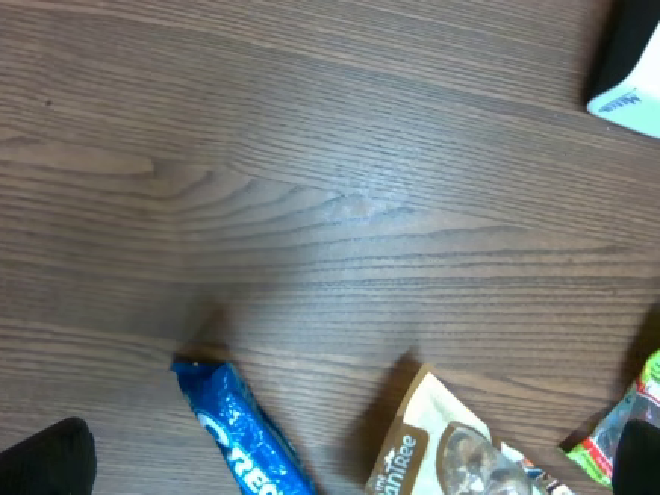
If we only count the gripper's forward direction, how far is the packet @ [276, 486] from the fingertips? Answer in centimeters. 16.8
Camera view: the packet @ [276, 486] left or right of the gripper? left
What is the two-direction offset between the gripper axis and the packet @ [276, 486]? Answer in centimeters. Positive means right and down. -4.8, 20.8
